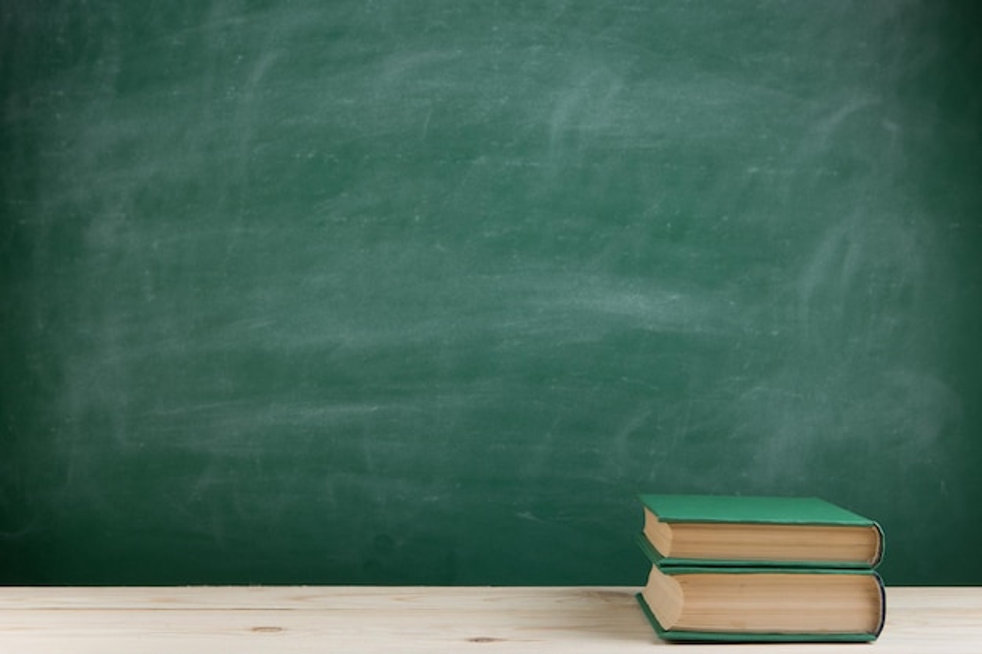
How far do you reckon the green hardcover book at (763, 601) is from the stack of book at (760, 571), in cm? Answer in a sentence.
=> That's roughly 1.8 centimetres.
